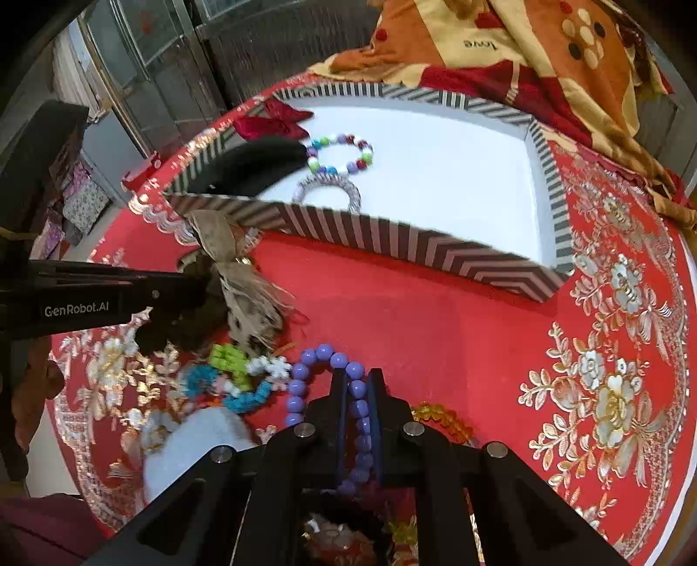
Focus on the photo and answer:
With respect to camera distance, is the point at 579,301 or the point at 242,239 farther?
the point at 242,239

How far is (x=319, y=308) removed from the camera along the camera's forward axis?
0.530ft

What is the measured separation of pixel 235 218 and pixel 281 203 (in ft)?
0.21

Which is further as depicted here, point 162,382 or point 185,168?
point 185,168

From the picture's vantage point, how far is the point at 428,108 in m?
0.24

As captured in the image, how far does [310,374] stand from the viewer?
0.14 meters

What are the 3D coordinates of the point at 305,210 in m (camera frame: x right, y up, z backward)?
(-0.027, 0.059, -0.152)

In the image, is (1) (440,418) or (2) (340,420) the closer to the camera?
(2) (340,420)

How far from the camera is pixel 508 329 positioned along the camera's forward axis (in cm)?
14.1

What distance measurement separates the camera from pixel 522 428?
0.12 metres

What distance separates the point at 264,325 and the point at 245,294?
2.2cm

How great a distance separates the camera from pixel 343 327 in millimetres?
155

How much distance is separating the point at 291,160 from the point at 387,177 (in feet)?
0.29

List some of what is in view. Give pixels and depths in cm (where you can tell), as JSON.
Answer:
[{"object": "red floral tablecloth", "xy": [435, 313], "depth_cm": 15.1}, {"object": "green-and-blue bead bracelet", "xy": [231, 374]}, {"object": "purple bead bracelet", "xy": [331, 361]}]

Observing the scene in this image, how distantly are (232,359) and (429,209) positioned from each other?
16.5 centimetres

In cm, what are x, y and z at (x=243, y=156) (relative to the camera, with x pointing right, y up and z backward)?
(-9.3, 13.1, -19.2)

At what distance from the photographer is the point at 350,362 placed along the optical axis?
0.14 metres

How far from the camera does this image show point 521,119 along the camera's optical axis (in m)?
0.20
